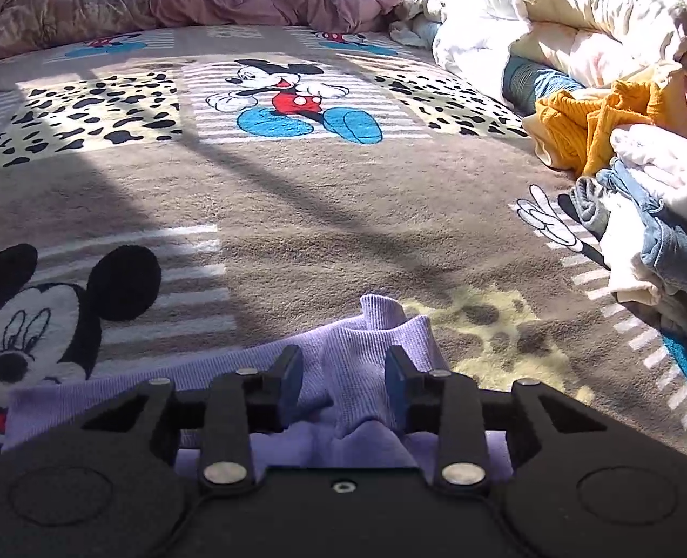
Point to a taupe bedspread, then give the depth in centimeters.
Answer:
[289,216], 32.6 centimeters

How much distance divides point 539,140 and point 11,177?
2.307 feet

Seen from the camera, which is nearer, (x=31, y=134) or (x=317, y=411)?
(x=317, y=411)

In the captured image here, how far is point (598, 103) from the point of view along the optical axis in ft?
1.268

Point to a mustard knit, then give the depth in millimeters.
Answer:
[591, 125], 401 millimeters

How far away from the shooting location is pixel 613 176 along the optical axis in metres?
0.379

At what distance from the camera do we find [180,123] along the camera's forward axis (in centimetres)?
42.9

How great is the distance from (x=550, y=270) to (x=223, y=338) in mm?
295

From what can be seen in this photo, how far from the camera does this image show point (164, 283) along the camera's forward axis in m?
0.251

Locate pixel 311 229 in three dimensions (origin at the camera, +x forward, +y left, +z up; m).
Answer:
(0.318, 0.026, 0.039)

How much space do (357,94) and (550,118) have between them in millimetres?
299

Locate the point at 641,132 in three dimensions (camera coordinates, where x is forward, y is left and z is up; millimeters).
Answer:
(318, -317, 152)

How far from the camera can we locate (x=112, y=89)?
19.69 inches

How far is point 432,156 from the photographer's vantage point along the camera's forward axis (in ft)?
1.550

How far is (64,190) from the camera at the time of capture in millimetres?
306

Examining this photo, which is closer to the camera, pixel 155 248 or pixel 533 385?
pixel 533 385

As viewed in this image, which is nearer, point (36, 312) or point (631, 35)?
point (36, 312)

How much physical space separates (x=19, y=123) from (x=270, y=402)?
587 millimetres

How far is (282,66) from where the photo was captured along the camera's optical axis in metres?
0.646
